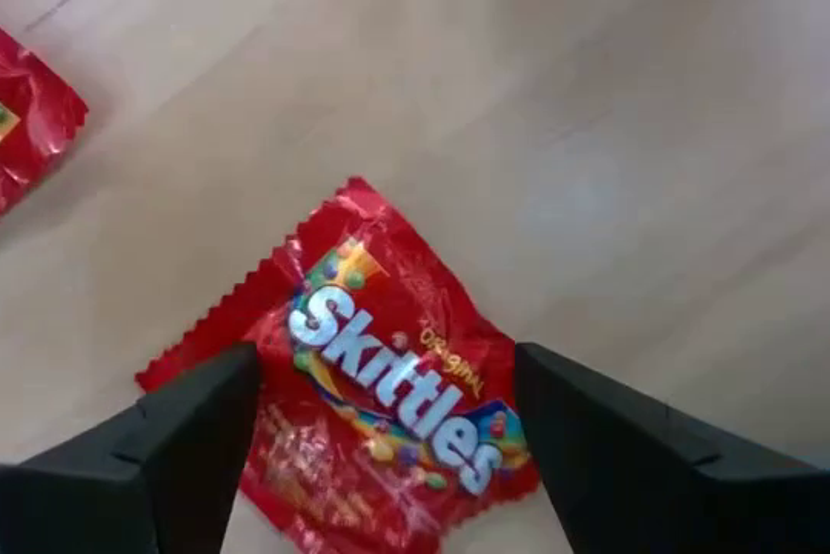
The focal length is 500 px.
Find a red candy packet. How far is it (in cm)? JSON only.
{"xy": [389, 451], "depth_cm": 10.7}
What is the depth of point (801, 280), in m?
0.114
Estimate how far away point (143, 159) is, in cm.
11.1
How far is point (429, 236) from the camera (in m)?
0.113
